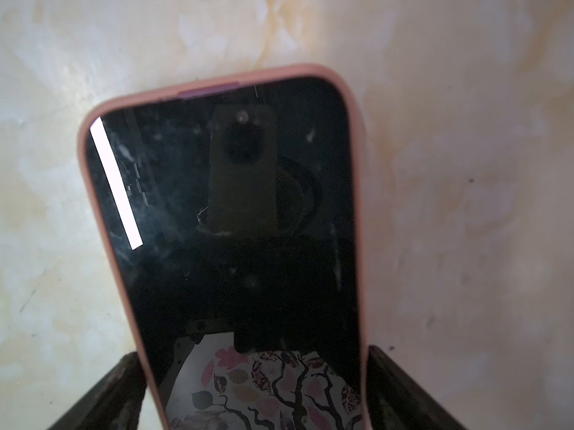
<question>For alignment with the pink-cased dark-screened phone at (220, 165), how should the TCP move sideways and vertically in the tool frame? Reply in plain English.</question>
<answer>In its own frame, the gripper should go toward the pink-cased dark-screened phone by 0.7 cm to the left and 6.8 cm up.</answer>
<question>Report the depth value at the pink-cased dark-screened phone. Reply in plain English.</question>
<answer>The pink-cased dark-screened phone appears at a camera distance of 7.0 cm.</answer>
